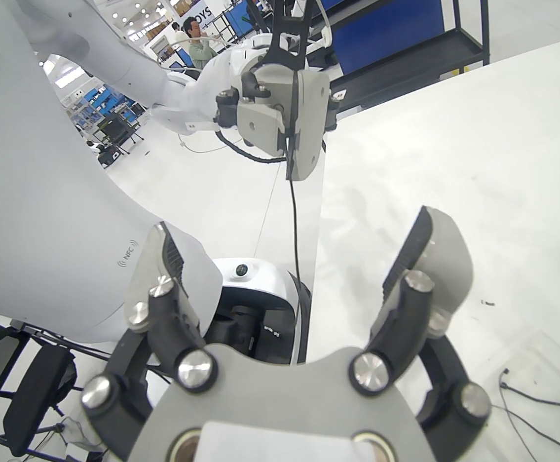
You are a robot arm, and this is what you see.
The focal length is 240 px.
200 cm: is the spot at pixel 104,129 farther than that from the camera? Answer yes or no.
yes

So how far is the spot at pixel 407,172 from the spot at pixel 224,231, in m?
around 1.414 m

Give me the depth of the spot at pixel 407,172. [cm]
around 38.7 cm

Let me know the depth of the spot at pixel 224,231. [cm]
around 166.6 cm

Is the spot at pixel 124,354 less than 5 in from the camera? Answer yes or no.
yes

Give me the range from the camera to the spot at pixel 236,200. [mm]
around 1813 mm

